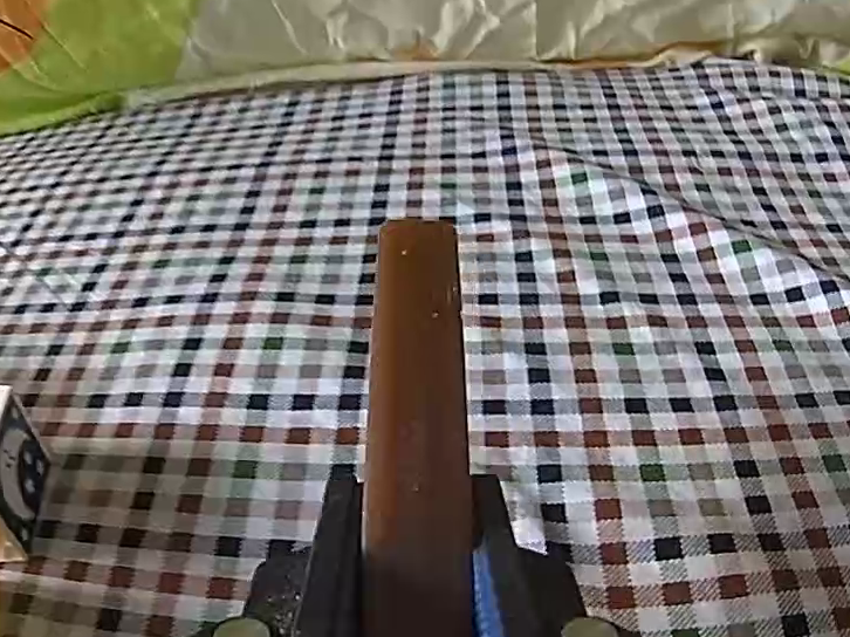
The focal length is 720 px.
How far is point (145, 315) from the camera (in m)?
0.245
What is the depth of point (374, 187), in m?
0.299
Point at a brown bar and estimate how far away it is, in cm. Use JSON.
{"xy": [419, 500], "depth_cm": 10.7}
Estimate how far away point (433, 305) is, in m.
0.130
